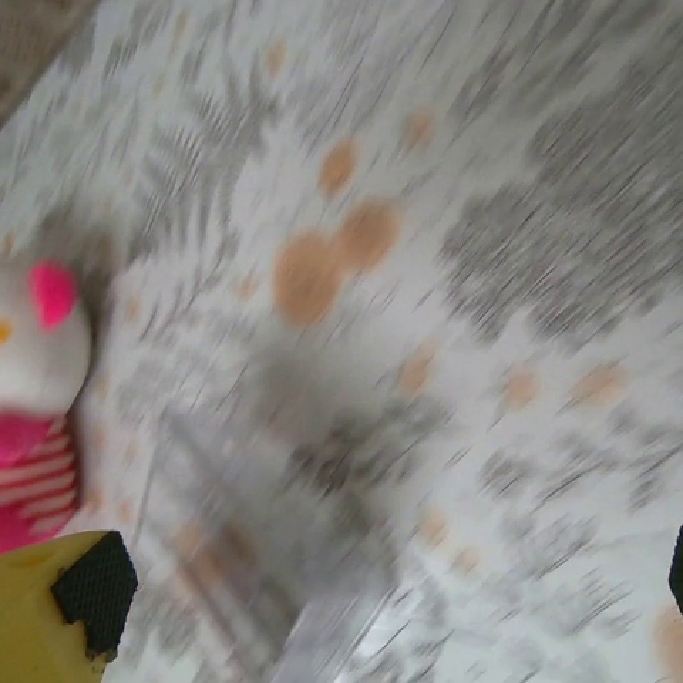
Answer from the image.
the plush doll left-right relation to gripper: Left.
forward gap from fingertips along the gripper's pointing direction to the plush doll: 222mm.
